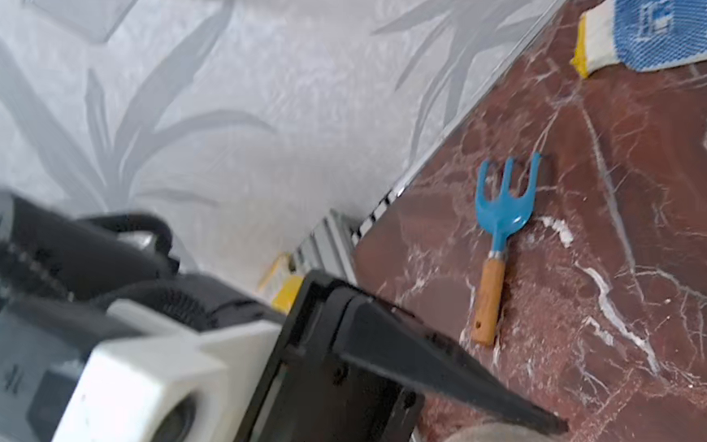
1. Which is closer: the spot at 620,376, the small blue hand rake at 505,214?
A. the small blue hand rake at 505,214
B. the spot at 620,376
B
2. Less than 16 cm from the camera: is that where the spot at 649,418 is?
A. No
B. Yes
A
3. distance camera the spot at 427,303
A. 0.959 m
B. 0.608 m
B
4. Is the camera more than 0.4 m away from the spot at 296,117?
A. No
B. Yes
B
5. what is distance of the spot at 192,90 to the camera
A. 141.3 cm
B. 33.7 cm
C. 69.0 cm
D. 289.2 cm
C
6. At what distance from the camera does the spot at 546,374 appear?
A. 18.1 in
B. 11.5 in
A
